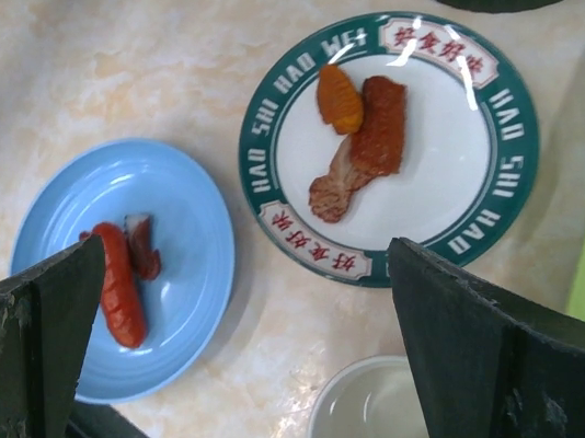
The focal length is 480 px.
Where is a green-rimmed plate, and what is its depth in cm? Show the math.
Pixel: (446, 204)
Edges: (245, 188), (532, 105)
Apparent span = √((532 − 245)² + (188 − 105)²) = 299 px
Physical span ≈ 19.7 cm
Distance = focal length × physical span / apparent span = 480 × 19.7 / 299 = 31.6 cm
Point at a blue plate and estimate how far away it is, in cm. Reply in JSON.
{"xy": [133, 176], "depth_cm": 39.6}
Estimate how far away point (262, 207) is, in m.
0.340
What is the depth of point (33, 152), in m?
0.452
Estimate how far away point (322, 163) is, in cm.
34.9
